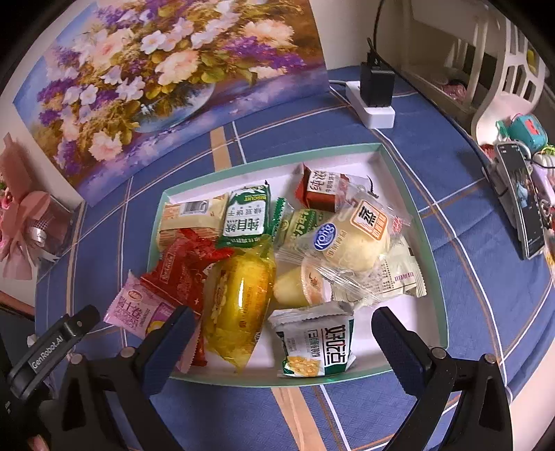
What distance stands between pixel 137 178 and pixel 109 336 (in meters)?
0.297

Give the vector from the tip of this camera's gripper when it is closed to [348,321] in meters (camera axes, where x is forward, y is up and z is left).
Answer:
(0.003, -0.016, -0.044)

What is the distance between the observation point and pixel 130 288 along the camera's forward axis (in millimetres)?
169

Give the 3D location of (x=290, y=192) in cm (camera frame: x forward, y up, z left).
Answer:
(24.4, 6.0, -1.0)

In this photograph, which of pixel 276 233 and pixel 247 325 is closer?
pixel 247 325

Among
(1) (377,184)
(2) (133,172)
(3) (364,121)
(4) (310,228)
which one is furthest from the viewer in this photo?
(2) (133,172)

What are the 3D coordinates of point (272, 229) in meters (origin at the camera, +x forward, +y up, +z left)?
(0.206, 0.014, 0.008)

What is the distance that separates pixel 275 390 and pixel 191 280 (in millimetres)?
130

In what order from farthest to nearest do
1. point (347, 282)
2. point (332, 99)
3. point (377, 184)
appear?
point (332, 99), point (377, 184), point (347, 282)

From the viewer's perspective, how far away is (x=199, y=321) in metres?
0.179

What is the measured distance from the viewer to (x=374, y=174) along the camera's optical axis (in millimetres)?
231

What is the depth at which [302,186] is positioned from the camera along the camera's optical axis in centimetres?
22.0

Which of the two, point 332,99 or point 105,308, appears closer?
point 105,308

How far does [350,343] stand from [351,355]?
33 millimetres

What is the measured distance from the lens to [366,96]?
0.771ft

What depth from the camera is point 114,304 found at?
0.527 ft

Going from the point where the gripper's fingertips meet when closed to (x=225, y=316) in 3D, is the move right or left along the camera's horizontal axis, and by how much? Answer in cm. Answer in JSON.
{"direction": "left", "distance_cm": 4.4}

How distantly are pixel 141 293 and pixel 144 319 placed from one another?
2.7 centimetres

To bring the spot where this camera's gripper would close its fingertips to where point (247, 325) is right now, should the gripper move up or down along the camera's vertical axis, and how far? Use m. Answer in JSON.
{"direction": "down", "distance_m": 0.027}

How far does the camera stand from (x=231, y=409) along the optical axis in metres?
0.164

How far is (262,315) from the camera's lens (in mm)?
167

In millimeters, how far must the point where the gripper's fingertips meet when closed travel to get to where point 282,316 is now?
22

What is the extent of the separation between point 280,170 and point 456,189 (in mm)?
236

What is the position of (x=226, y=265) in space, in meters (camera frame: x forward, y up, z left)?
(0.179, -0.019, 0.047)

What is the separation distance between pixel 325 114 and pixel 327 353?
1.090 ft

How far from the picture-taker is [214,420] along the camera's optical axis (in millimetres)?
160

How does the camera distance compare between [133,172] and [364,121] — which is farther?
[133,172]
